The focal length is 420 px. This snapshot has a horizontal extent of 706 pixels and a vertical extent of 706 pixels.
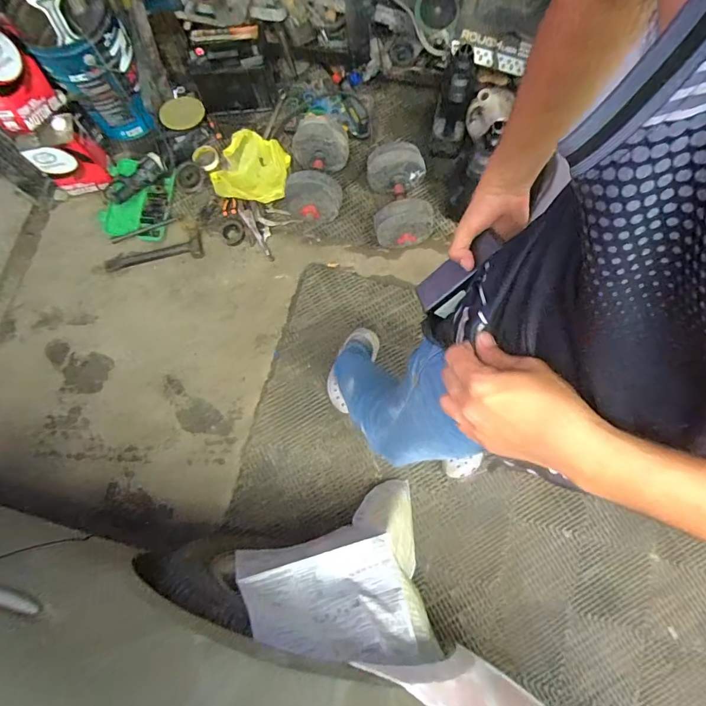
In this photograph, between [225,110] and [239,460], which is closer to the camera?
[239,460]

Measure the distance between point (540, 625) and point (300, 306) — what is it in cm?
116.8

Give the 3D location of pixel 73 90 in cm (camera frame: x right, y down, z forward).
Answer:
(-87.6, -82.2, 132.0)

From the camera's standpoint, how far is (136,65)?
140.0 centimetres

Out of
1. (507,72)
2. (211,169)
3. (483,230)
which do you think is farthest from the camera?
(211,169)

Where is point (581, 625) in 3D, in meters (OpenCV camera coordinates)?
(0.634, 0.756, 1.169)

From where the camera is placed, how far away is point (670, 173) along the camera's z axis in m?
0.170

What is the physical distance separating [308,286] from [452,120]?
698mm

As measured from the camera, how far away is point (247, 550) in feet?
3.444

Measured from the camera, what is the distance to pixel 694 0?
13.1 centimetres

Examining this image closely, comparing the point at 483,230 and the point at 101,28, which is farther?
the point at 101,28

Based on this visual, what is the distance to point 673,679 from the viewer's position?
3.698 feet

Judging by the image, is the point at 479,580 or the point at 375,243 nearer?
the point at 479,580

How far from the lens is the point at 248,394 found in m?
1.330

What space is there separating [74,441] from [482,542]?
1.271m

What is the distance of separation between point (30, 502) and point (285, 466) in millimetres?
745

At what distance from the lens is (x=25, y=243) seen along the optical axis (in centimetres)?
145.4

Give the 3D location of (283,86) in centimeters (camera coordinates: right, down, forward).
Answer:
(-25.7, -98.6, 155.5)

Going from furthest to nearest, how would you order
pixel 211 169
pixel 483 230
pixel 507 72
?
1. pixel 211 169
2. pixel 507 72
3. pixel 483 230

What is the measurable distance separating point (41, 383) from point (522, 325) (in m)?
1.601

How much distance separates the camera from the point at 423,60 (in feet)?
4.657

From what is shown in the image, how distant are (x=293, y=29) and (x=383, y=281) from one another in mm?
910

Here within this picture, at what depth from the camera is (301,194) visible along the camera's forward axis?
1.293 metres
